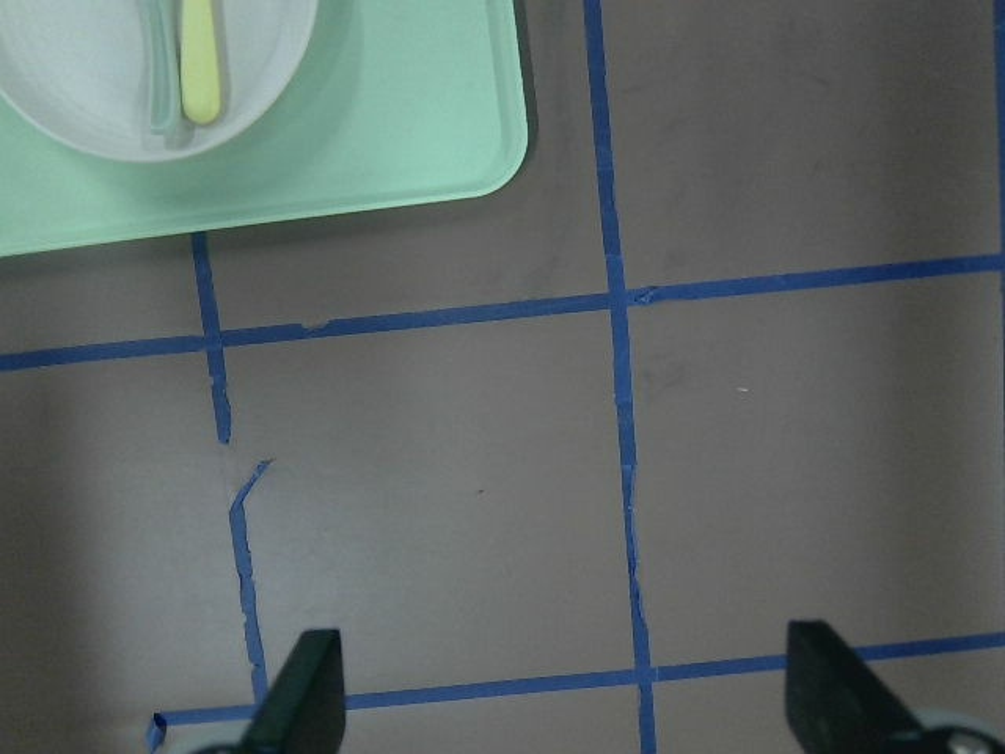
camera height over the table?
17.2 inches

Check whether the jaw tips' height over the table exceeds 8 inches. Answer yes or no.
yes

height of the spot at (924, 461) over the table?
0.0 inches

